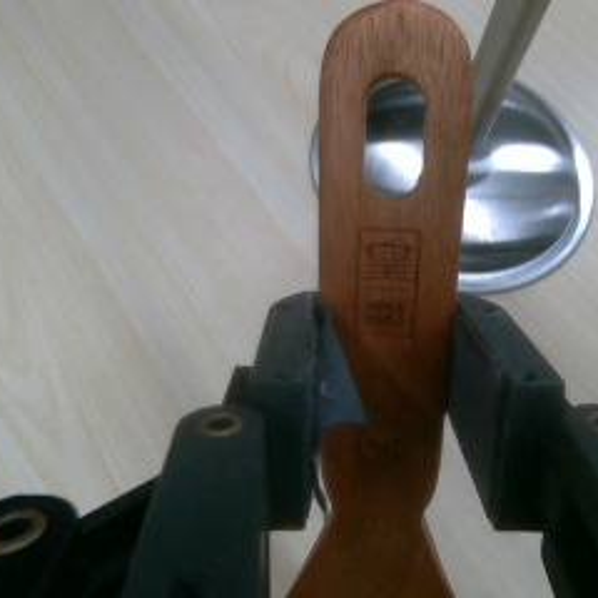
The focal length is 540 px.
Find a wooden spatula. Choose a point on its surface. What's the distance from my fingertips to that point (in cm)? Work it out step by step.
Where the fingertips would meet: pixel (373, 330), depth ~ 11.2 cm
Wooden spatula: pixel (387, 235), depth ~ 8.9 cm
Ahead = object depth - fingertip depth = 8.9 - 11.2 = -2.3 cm
Right of the fingertips ~ 0.1 cm
Down from the fingertips ~ -1.7 cm
Straight-line distance = sqrt(ahead**2 + right**2 + down**2) = sqrt((-2.3)**2 + 0.1**2 + (-1.7)**2) = 2.9 cm
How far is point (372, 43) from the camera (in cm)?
8.4
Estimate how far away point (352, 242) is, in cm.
9.0
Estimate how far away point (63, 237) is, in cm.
24.7
